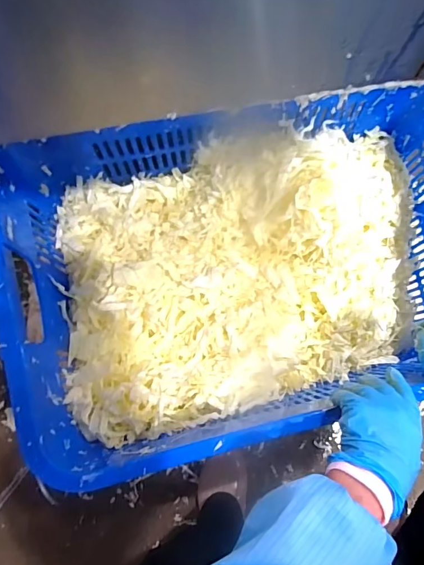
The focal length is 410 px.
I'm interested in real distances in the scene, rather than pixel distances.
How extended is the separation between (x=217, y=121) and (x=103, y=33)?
0.178m

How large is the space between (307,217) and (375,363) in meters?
0.262

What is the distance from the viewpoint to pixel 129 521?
27.99 inches

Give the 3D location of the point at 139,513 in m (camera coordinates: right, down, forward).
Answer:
(-0.127, 0.413, 0.714)

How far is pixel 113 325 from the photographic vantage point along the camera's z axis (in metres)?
0.538

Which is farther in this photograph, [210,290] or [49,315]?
[210,290]

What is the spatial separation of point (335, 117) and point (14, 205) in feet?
1.450

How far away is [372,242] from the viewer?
64.2cm

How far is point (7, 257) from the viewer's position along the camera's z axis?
18.51 inches

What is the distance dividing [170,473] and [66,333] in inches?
13.97

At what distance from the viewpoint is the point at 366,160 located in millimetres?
652

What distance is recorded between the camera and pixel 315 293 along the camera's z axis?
645 mm

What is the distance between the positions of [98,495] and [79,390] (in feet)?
1.105

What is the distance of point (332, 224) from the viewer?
578 mm

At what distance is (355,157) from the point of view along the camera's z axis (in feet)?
1.877

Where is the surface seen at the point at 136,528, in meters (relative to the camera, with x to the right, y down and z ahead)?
(-0.132, 0.436, 0.708)

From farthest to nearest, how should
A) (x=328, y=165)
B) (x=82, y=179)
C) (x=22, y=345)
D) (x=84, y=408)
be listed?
(x=82, y=179), (x=328, y=165), (x=84, y=408), (x=22, y=345)

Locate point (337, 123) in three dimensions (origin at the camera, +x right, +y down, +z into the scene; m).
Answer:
(0.190, -0.233, 0.623)

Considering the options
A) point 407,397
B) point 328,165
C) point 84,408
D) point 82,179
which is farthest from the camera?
point 82,179

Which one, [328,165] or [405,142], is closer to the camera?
[328,165]

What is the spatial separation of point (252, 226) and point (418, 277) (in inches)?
11.89

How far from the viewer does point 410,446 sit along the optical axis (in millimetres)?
331
